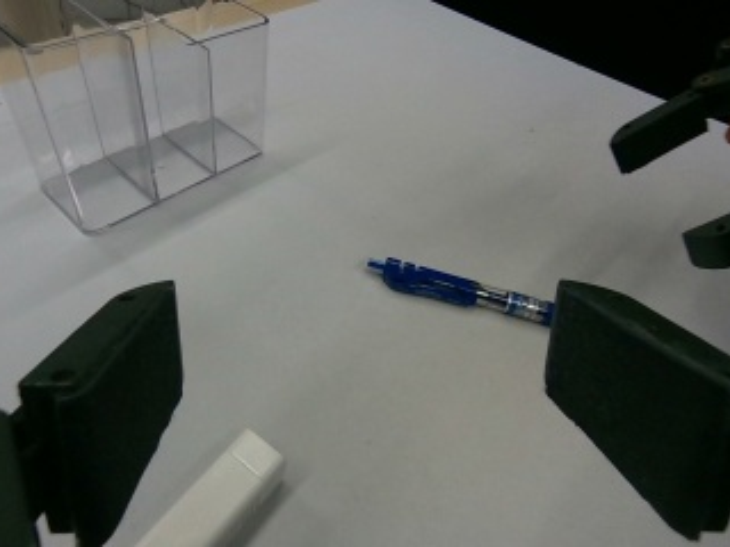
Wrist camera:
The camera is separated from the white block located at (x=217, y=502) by 6.3 inches.
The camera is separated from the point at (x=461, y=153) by 14.4 inches.
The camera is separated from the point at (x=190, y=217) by 10.8 inches.
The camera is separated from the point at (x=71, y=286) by 9.1 inches.
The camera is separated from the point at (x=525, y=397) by 9.2 inches.
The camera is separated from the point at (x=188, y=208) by 11.0 inches.
